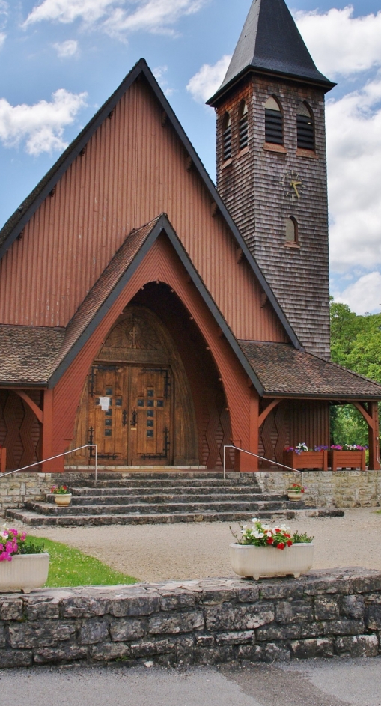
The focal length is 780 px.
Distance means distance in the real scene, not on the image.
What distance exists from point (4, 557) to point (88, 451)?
13.2 meters

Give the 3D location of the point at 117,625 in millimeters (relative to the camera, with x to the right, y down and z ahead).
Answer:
(-507, 1875, 5494)

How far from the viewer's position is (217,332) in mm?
17250

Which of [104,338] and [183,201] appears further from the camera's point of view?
[183,201]

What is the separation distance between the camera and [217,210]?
2058cm

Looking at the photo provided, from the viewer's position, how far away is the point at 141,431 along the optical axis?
19047mm

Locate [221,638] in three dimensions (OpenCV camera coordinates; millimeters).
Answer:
(224, 2045, 5727)

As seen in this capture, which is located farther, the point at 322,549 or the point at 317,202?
the point at 317,202

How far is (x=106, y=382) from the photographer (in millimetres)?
18855

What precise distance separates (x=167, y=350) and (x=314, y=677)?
46.5 ft

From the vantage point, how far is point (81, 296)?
1879 centimetres

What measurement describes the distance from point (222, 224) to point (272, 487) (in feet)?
24.0

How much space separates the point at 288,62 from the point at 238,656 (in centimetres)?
2237

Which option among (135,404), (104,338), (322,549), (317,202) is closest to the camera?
(322,549)

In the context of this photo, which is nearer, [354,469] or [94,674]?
[94,674]

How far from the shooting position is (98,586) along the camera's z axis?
19.5 feet

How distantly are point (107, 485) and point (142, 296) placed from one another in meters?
5.53

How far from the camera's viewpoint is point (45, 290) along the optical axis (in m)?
18.4

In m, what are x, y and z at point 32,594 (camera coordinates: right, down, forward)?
(-1.10, 1.67, 5.50)

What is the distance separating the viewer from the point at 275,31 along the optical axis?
25.5 m

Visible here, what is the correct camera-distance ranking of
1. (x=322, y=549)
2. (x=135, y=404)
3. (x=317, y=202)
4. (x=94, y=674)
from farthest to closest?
(x=317, y=202)
(x=135, y=404)
(x=322, y=549)
(x=94, y=674)

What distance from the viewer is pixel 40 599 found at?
539cm

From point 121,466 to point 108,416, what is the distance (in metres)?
1.21
